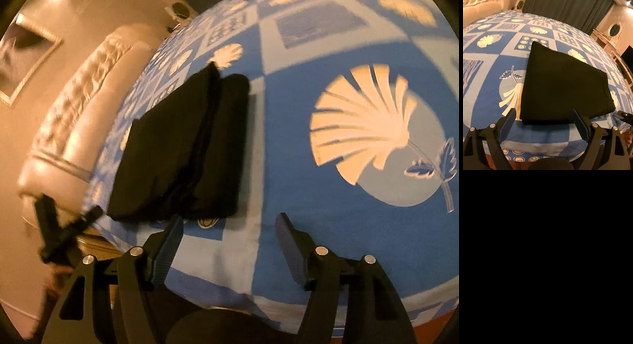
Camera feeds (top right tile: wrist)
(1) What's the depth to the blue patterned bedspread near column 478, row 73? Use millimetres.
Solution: 166 mm
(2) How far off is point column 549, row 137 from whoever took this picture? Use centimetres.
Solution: 14.4 cm
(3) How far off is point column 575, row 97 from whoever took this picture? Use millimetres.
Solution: 170 mm
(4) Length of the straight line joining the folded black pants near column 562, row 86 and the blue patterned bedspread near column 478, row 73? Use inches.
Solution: 9.3 in
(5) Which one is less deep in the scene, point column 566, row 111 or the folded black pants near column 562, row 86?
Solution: Point column 566, row 111
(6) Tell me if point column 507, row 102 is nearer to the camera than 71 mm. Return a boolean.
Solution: False
